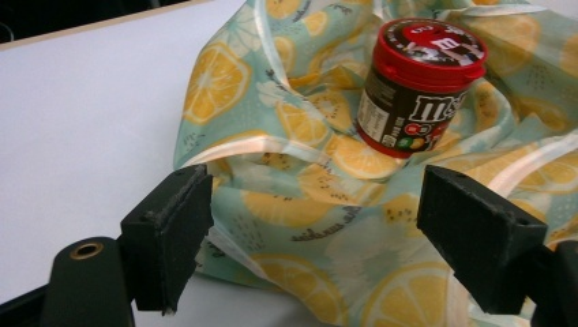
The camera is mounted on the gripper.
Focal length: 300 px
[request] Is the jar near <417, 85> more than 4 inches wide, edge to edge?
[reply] no
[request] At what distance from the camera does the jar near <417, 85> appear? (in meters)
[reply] 0.170
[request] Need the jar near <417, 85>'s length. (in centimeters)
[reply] 9.0
